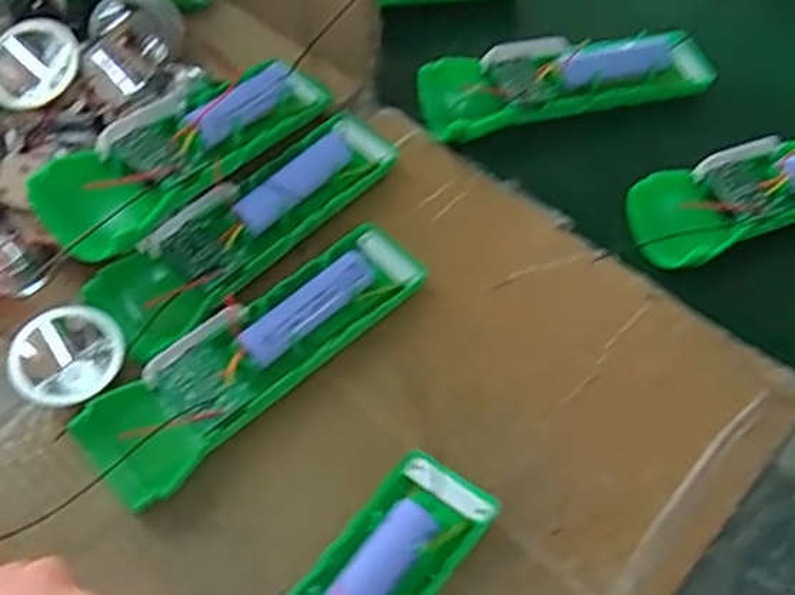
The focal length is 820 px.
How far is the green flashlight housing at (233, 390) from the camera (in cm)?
35.2
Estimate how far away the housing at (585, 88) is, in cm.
45.7
